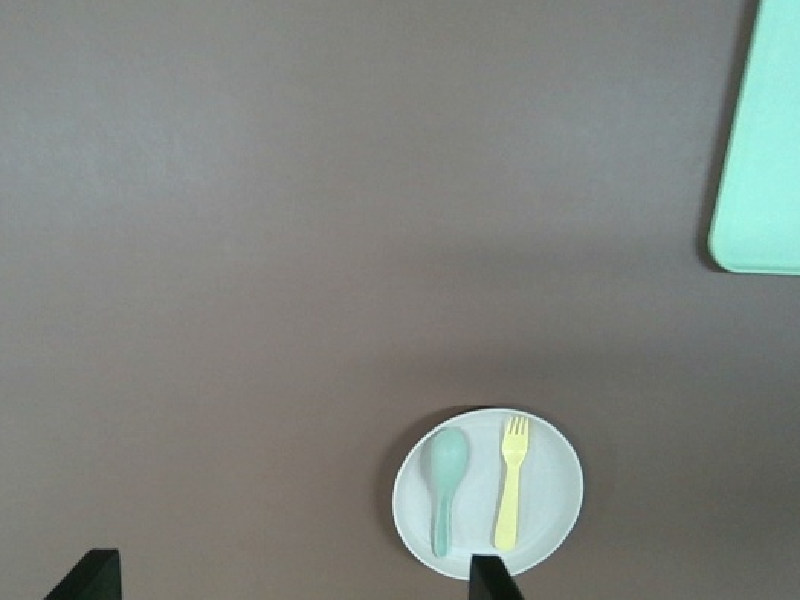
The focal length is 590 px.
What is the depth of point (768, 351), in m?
0.600
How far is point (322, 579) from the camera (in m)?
0.658
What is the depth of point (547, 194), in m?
0.554
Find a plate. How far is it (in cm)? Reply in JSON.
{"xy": [547, 495], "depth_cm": 63.1}
